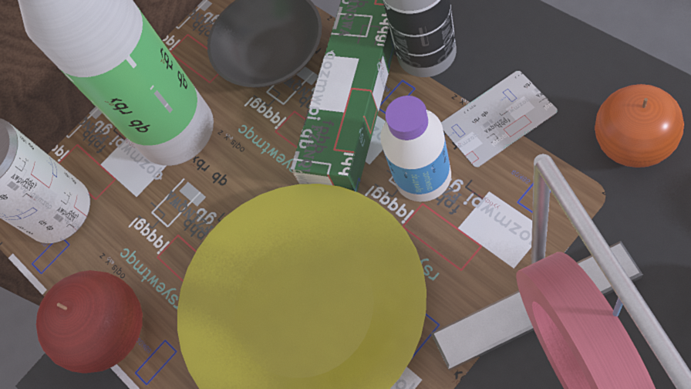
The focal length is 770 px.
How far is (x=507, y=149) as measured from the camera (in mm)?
642

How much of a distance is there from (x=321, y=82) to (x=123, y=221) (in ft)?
0.714

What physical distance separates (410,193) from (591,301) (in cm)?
27.1

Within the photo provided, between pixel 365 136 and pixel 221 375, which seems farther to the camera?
pixel 365 136

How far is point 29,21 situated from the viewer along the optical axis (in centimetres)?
53.4

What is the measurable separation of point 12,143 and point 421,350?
14.03 inches

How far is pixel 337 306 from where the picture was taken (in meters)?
0.612

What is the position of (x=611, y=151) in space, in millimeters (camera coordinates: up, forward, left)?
(33, 588, -204)

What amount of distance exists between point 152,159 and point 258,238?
0.446ft

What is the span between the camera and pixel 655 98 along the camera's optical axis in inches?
22.50

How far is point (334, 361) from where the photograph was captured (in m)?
0.594

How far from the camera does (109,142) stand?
0.731 meters

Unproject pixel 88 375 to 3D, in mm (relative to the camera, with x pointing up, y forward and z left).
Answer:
(-150, 638, 214)

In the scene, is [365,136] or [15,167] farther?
[365,136]

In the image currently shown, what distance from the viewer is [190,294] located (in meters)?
0.629

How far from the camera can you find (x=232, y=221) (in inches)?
25.52

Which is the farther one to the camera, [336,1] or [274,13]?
[336,1]
